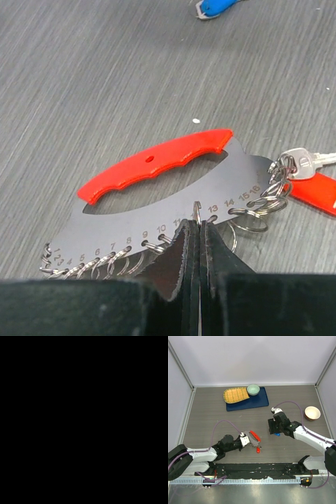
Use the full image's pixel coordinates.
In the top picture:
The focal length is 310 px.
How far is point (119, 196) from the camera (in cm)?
22.0
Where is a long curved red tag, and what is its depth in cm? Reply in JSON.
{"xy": [157, 164], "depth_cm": 20.7}
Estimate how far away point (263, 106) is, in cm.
22.1
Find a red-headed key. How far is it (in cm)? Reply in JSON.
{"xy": [321, 193], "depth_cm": 18.3}
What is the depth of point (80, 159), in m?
0.237
